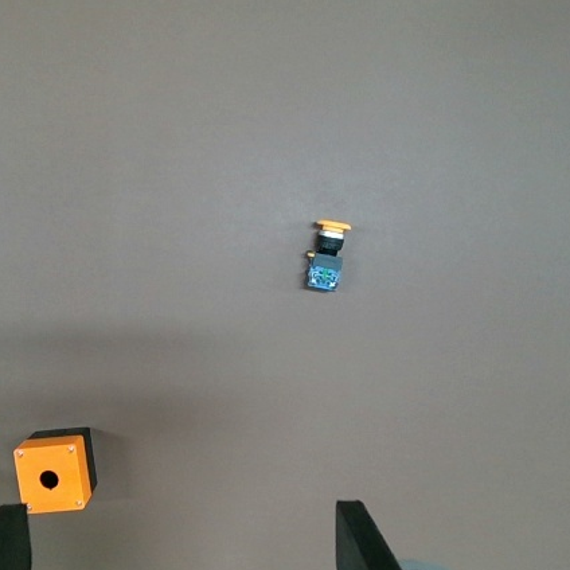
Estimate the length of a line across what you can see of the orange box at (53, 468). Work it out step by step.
Real size ≈ 8.5 cm
Opposite edges: (49, 436), (60, 511)
Apparent size = √((60 - 49)² + (511 - 436)²) = 76 px
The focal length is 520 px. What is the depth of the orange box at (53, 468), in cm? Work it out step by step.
Distance = focal length × real size / apparent size = 520 × 8.5 / 76 = 58.2 cm
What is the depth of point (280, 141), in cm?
58.8
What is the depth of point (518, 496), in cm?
63.6
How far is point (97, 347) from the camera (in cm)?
62.6
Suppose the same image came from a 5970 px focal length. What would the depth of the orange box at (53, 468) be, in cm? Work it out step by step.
Distance = focal length × real size / apparent size = 5970 × 8.5 / 76 = 667.7 cm
